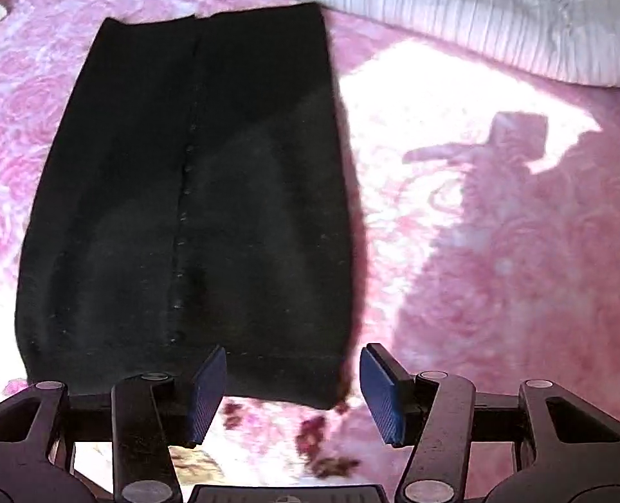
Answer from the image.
Work out how far the point at <54, 294> is from the camera's viewpoint.
46.8 centimeters
How far from the point at <54, 294> is the point at <575, 184>?
70.5 centimeters
Which one is farther, camera-wise: the point at <575, 184> or the point at <187, 22>?
the point at <187, 22>
Range to the point at <235, 34>?
73.8 centimeters
Between the point at <224, 230> and the point at <148, 17>, what's closest to the camera?
the point at <224, 230>
Measure how far the point at <187, 22> and the point at <235, 34> are from each other.
10.7 centimeters
Checking: how far is the point at <148, 17> from the point at <133, 369>?
67.5 centimeters
camera to the point at <133, 369> distance pls
43.3 centimeters
